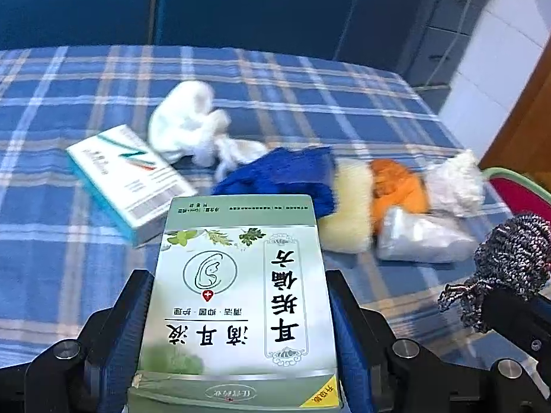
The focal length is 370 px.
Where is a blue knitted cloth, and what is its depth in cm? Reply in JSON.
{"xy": [282, 170], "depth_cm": 21.6}
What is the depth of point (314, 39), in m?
0.772
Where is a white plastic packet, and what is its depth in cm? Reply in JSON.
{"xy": [407, 237], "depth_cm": 22.3}
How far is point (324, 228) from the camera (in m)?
0.224
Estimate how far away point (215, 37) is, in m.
0.644
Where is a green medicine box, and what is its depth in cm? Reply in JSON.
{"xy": [236, 389], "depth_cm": 8.1}
